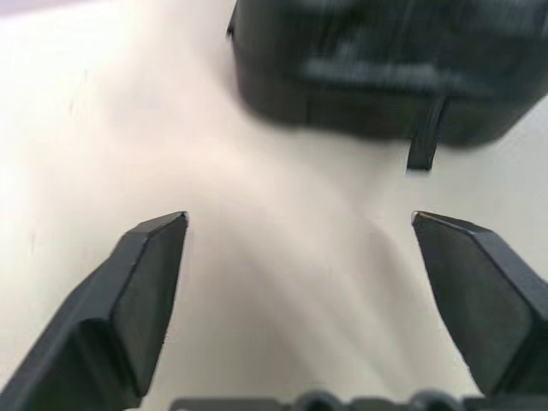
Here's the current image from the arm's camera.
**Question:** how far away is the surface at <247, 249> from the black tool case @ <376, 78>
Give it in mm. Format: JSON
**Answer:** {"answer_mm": 78}

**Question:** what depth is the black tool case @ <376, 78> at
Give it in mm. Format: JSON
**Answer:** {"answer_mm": 124}

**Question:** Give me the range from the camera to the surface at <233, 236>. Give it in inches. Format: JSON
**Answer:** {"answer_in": 4.6}

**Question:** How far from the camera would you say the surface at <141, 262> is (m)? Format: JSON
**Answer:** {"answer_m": 0.069}

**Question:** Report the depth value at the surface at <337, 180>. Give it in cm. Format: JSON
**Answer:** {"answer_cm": 13.3}

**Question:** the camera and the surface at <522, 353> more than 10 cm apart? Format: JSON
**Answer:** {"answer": false}

